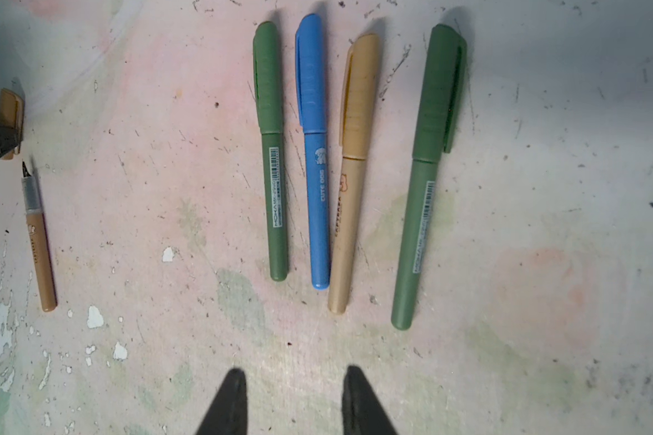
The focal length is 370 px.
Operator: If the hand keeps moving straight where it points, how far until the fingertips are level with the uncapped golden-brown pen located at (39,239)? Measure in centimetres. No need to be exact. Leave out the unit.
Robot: 20
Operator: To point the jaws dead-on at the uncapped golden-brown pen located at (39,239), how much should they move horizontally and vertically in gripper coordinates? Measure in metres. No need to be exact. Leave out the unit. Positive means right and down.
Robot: [-0.21, 0.11]
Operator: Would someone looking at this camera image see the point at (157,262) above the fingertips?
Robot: yes
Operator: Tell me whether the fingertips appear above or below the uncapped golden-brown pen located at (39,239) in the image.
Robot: below
